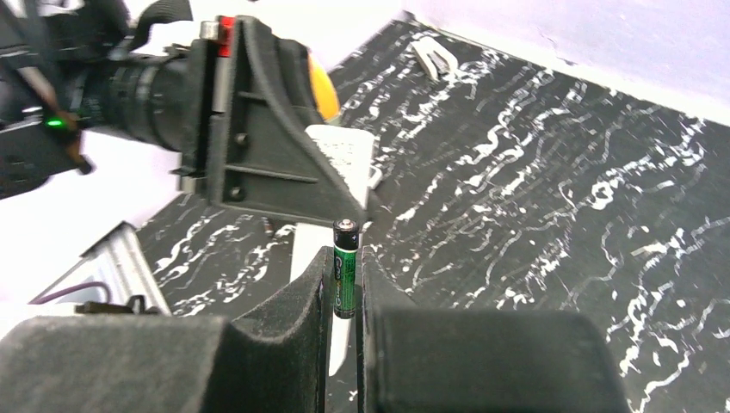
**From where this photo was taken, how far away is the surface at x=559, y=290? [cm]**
Approx. 42.5 cm

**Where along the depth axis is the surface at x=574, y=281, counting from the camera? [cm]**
Approx. 42.6 cm

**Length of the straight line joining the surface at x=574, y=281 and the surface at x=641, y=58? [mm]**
Approx. 349 mm

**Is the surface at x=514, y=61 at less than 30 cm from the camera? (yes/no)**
No

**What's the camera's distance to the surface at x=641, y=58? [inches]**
Approx. 20.7 in

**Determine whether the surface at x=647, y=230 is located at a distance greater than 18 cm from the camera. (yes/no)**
Yes

